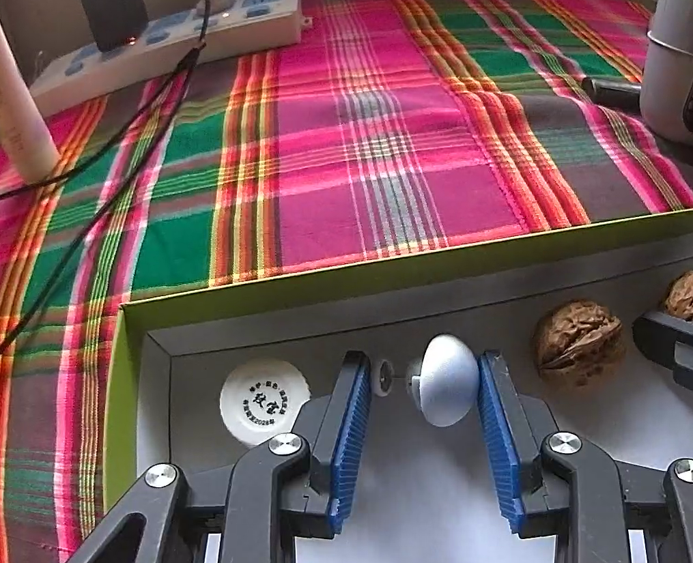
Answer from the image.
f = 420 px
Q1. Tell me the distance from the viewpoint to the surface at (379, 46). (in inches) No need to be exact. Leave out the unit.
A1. 10

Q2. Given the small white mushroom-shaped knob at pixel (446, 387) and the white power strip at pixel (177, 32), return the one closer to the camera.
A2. small white mushroom-shaped knob

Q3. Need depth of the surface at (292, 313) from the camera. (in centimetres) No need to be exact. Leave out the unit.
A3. 13

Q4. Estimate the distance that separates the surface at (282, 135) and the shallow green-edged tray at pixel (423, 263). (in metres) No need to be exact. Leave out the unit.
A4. 0.13

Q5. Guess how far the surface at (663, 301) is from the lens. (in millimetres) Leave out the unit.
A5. 112

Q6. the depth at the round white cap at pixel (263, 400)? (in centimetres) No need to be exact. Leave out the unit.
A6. 11

